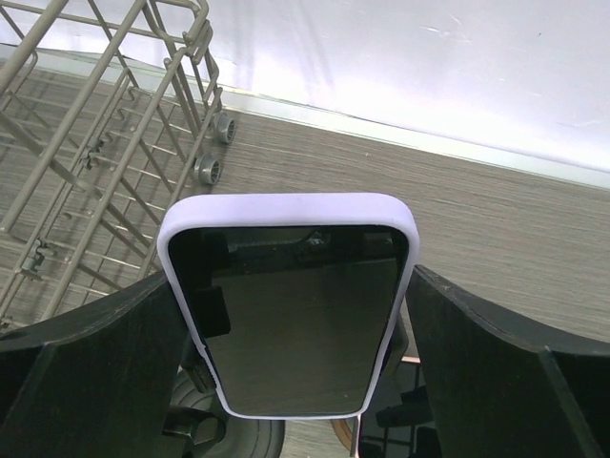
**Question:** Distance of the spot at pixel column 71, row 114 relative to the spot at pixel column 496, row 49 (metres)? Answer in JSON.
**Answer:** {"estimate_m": 0.341}

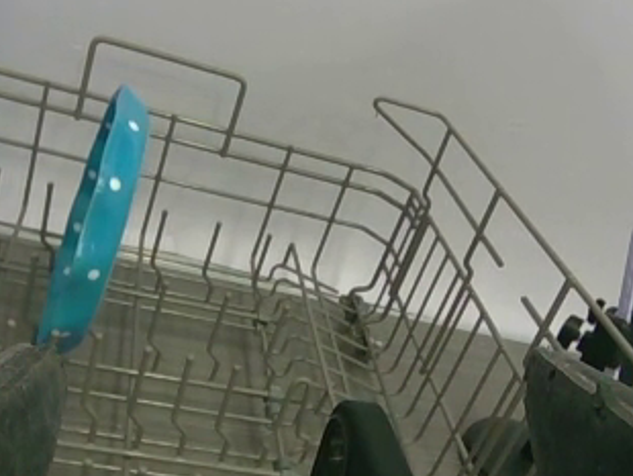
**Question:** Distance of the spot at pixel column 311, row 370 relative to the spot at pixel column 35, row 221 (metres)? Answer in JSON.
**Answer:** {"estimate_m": 0.299}

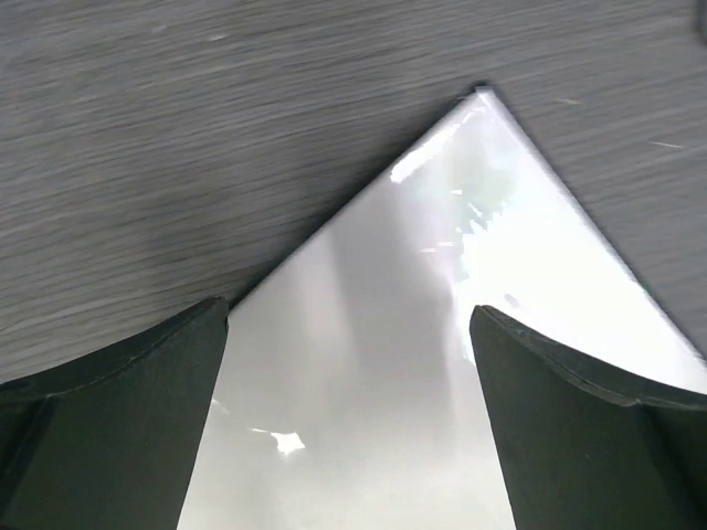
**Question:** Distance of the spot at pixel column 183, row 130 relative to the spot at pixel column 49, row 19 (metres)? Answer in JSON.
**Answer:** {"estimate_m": 0.063}

